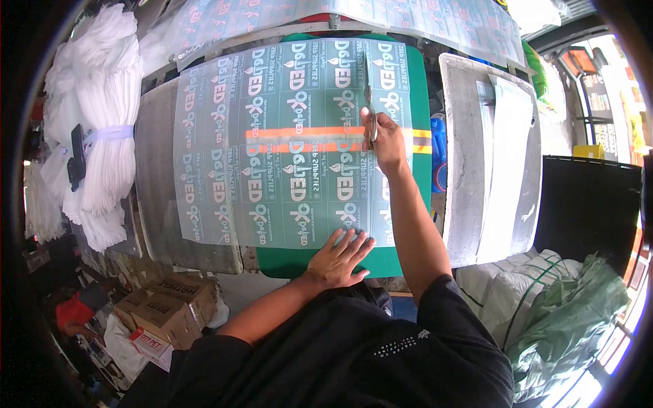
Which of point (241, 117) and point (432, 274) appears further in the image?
point (241, 117)

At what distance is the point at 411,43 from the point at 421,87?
2.713 ft

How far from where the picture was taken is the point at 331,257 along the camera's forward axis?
0.428 m

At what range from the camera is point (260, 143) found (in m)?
0.412

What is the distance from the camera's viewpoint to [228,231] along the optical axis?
449 millimetres

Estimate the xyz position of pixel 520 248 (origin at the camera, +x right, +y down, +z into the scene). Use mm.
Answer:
(590, 151, 476)

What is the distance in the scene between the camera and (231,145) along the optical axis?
413 mm

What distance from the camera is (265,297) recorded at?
0.342 meters

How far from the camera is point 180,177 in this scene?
42.4 centimetres

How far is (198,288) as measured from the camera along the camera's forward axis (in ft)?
4.042

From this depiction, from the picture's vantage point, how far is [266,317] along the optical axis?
0.997 ft

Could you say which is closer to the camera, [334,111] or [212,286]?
[334,111]

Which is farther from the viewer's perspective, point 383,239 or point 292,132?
point 383,239

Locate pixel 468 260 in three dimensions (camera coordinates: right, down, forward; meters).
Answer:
(0.349, 0.159, 0.472)

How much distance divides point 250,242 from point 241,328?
228mm

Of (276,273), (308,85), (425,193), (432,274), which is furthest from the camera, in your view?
(276,273)

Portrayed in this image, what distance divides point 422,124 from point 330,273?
14.92 inches

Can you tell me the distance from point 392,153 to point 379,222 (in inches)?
6.70

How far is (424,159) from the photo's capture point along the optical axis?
428 mm

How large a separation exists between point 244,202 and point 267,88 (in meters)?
0.260

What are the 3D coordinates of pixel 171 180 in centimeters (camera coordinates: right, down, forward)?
(-44.5, -5.6, 42.3)

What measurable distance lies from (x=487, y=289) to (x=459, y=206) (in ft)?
3.073

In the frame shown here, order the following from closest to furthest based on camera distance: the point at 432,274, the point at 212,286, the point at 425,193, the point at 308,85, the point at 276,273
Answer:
the point at 432,274 < the point at 308,85 < the point at 425,193 < the point at 276,273 < the point at 212,286
